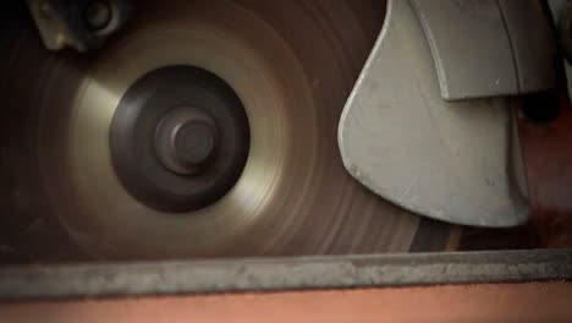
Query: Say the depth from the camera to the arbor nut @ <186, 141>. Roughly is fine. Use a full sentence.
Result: The estimated depth of the arbor nut @ <186, 141> from the camera is 65 centimetres.
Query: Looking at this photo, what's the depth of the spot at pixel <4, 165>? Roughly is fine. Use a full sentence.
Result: The depth of the spot at pixel <4, 165> is 64 centimetres.
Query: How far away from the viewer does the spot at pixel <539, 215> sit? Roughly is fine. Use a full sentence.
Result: The camera's distance to the spot at pixel <539, 215> comes out to 67 centimetres.
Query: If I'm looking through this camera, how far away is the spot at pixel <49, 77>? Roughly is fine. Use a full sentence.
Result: The depth of the spot at pixel <49, 77> is 64 centimetres.
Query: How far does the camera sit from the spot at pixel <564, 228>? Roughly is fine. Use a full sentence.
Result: From the lens, the spot at pixel <564, 228> is about 67 centimetres away.
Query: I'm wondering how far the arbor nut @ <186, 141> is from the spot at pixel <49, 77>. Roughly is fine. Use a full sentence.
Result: The direct distance between the spot at pixel <49, 77> and the arbor nut @ <186, 141> works out to 9 centimetres.
